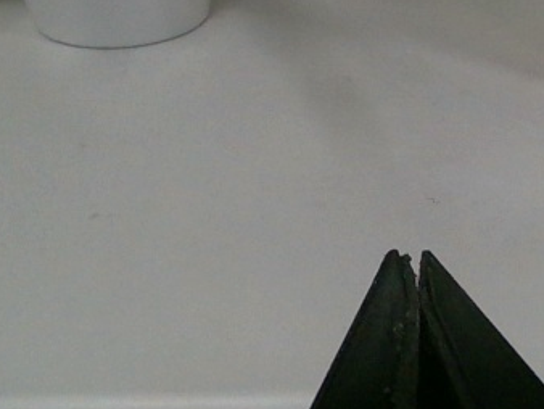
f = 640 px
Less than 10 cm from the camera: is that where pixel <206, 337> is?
No
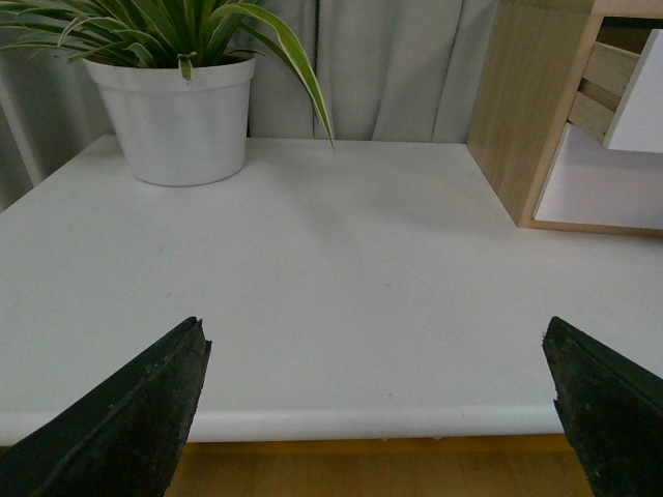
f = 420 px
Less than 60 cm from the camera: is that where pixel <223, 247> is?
Yes
